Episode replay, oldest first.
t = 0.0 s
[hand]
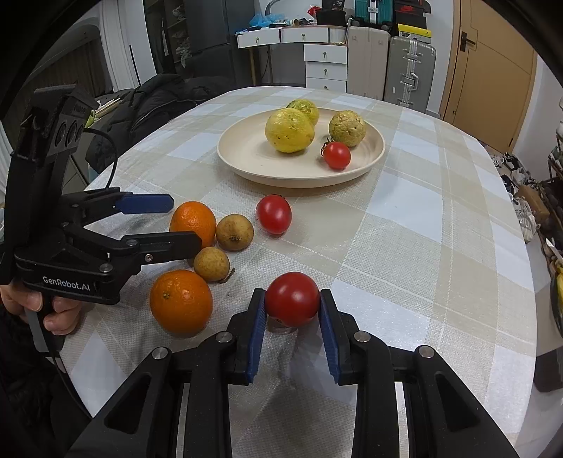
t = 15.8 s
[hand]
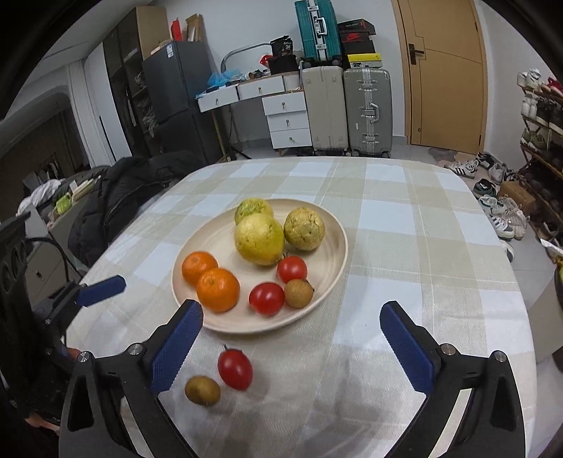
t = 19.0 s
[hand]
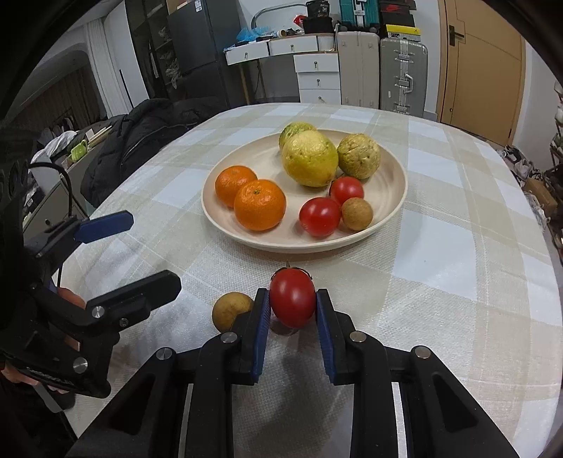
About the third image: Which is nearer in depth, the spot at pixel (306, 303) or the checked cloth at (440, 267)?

Should be the spot at pixel (306, 303).

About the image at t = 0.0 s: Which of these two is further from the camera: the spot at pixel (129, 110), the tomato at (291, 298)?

The spot at pixel (129, 110) is further away.

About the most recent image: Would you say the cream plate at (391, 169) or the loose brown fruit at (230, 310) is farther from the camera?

The cream plate, I'd say.

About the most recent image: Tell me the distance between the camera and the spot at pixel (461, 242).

0.15 m, roughly.

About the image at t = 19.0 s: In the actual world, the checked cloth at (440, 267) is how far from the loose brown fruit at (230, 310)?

The distance is about 0.15 m.

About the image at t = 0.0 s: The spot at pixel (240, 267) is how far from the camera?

The depth is 0.16 m.

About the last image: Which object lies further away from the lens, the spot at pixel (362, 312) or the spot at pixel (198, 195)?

I think the spot at pixel (198, 195).

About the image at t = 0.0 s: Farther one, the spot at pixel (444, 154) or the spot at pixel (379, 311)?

The farther one is the spot at pixel (444, 154).

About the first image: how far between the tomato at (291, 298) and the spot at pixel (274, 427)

Estimated: 0.08 m.

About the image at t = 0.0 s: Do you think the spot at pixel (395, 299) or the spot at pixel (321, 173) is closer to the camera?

Pretty sure it's the spot at pixel (395, 299).

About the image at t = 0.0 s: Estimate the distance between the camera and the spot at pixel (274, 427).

Roughly 0.09 m from the viewpoint.

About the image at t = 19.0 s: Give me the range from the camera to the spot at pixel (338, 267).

Its depth is about 0.15 m.

